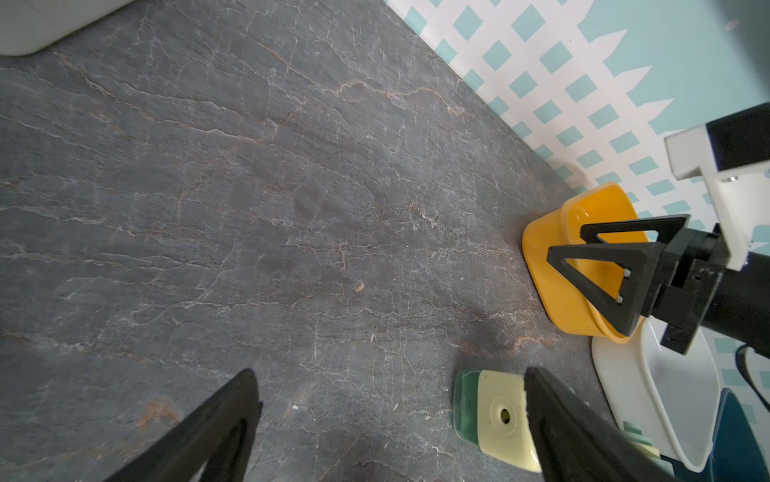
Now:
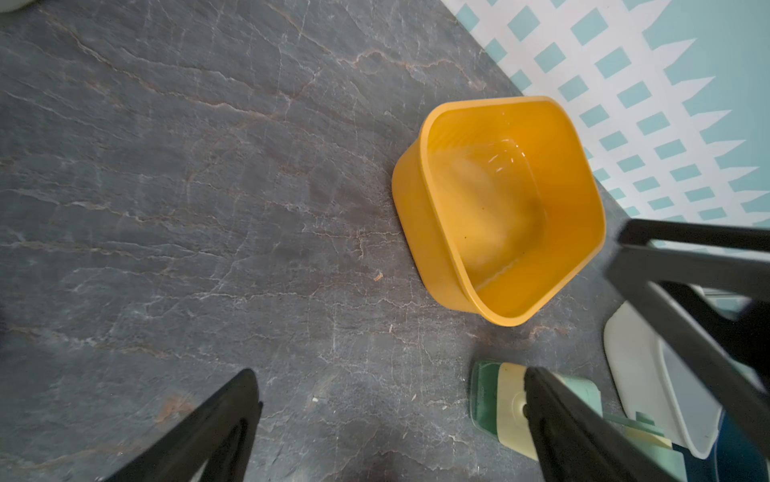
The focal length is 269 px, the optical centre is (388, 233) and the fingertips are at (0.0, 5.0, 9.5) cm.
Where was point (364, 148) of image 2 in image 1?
[346, 168]
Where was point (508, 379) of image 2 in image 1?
[487, 386]
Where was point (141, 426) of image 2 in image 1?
[122, 430]
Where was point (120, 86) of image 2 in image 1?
[121, 116]
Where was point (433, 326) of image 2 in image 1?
[415, 336]
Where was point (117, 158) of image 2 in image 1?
[114, 178]
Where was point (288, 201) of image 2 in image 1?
[273, 216]
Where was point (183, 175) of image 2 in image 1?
[174, 193]
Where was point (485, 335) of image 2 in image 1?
[468, 345]
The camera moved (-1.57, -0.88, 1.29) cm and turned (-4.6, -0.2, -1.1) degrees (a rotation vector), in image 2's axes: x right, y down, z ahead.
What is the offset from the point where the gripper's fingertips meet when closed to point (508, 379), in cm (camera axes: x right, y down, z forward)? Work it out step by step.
Match in image 1: (487, 386)
Lens distortion: small
With the camera's turn undone = (487, 386) rotated by (4.6, 0.2, 1.1) degrees = (481, 361)
Parallax in x = 481 - 508 = -27 px
Pixels from centre = 481 - 388 = 93 px
Depth = (focal length * move right - pixels from centre * move ahead) / parallax = (269 * (-1.57) - 93 * 1.29) / (-27) = (-422.33 - 119.97) / (-27) = -542.3 / (-27) = 20.1 cm
Right of the camera ≈ 9.0 cm
Down from the camera ≈ 10.2 cm
From the fingertips = (right, down, depth) - fingertips = (9.0, 10.2, 20.1) - (0.0, 5.0, 9.5) = (9.0, 5.2, 10.6) cm
Between the fingers? no
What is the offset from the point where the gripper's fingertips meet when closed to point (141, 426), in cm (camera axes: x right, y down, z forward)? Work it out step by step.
Match in image 1: (122, 430)
Lens distortion: small
With the camera's turn undone = (122, 430) rotated by (4.6, 0.2, 1.1) degrees = (134, 393)
Parallax in y = 393 - 426 = -33 px
Pixels from centre = 393 - 233 = 160 px
Depth = (focal length * move down - pixels from centre * move ahead) / parallax = (269 * (-0.88) - 160 * 1.29) / (-33) = (-236.72 - 206.4) / (-33) = -443.12 / (-33) = 13.4 cm
Right of the camera ≈ -12.3 cm
Down from the camera ≈ 9.0 cm
From the fingertips = (right, down, depth) - fingertips = (-12.3, 9.0, 13.4) - (0.0, 5.0, 9.5) = (-12.3, 4.0, 3.9) cm
Between the fingers? no
